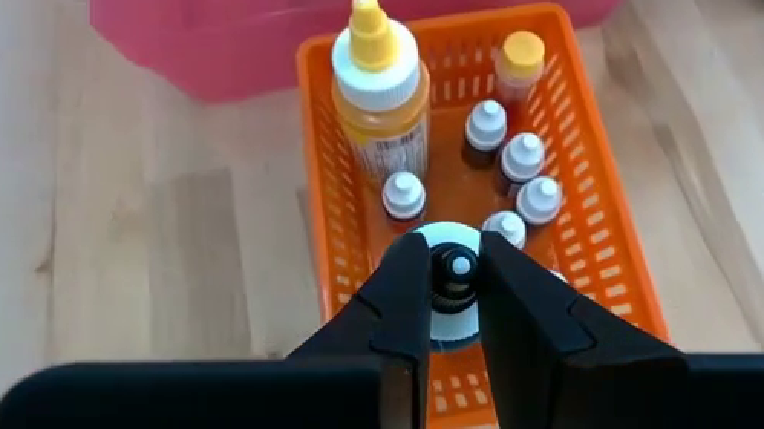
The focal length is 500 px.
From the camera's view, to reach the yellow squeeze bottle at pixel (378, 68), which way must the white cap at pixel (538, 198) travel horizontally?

Left.

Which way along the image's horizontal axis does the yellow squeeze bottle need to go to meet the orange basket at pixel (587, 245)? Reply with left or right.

Right.

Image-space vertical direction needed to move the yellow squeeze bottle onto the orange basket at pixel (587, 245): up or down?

Down.

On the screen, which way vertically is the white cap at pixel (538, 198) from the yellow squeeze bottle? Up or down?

Down.

